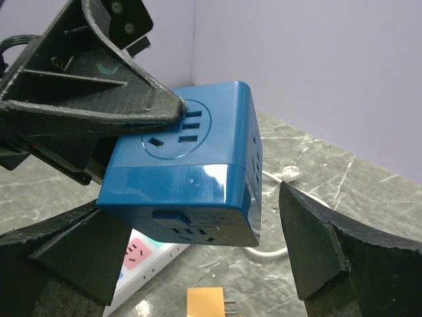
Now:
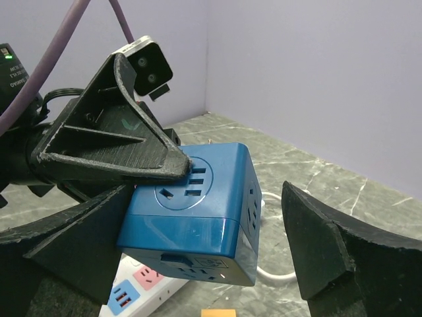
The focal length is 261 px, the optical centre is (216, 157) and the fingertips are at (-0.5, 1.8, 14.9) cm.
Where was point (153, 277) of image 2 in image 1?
[136, 255]
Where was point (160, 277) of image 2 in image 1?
[144, 255]
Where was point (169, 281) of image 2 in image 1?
[154, 259]
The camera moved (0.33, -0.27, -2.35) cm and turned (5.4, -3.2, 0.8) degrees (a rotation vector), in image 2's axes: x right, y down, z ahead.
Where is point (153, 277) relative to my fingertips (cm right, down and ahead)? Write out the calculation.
Same point in image 1: (136, 255)
Lens distortion: small
With the camera's turn undone = (136, 255) rotated by (-5.4, 3.2, -0.8) degrees = (150, 283)
Parallax in y = 283 - 277 = 6 px, too small to triangulate
Depth by eye ~ 34.0 cm
Right of the camera ~ -8.3 cm
Down from the camera ~ 15.8 cm
From the fingertips = (right, down, depth) - fingertips = (-8.3, 15.8, 34.0) - (-0.5, 1.8, 14.9) = (-7.8, 14.0, 19.1) cm
Between the fingers? no
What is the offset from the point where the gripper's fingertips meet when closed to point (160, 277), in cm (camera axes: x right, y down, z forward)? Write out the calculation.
Same point in image 1: (144, 255)
Lens distortion: small
With the camera's turn undone = (144, 255) rotated by (-5.4, 3.2, -0.8) degrees = (158, 284)
Parallax in y = 284 - 277 = 7 px, too small to triangulate
Depth by eye ~ 34.0 cm
Right of the camera ~ -7.3 cm
Down from the camera ~ 15.8 cm
From the fingertips = (right, down, depth) - fingertips = (-7.3, 15.8, 34.0) - (-0.5, 1.8, 14.9) = (-6.8, 14.0, 19.1) cm
Between the fingers? no
